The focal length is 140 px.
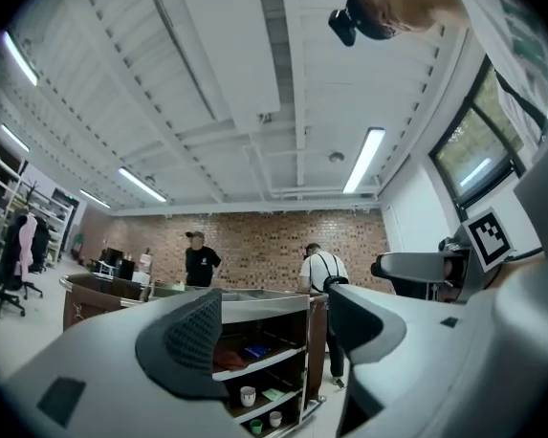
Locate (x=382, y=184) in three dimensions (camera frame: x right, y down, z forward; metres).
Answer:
(2.061, -0.659, 2.324)

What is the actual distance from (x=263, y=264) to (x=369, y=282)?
196.0cm

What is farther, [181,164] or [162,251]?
[162,251]

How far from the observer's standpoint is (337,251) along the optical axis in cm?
248.8

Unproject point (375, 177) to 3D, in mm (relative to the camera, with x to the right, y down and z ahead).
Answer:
(1963, -801, 2388)

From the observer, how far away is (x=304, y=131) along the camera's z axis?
1546mm

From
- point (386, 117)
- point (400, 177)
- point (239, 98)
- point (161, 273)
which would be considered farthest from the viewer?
point (161, 273)

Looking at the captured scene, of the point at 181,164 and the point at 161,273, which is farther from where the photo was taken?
the point at 161,273

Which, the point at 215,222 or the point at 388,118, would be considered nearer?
the point at 388,118

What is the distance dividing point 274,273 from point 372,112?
2.826m

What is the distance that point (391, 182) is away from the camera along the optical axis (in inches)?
88.64

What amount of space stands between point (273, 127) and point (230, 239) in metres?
2.205

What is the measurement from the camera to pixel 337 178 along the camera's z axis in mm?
2500

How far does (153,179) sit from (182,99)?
1.582 metres

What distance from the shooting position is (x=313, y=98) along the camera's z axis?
127.2cm

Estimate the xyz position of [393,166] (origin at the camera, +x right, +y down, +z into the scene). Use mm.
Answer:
(1998, -865, 1912)

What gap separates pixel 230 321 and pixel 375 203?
3151 mm

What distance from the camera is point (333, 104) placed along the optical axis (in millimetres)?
1314

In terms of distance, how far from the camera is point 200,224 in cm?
315.6

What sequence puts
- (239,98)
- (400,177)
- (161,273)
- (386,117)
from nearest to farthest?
(239,98) → (386,117) → (400,177) → (161,273)

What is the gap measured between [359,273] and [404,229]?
3.600ft

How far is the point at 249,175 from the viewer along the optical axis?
8.586ft

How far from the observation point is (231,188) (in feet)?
10.054
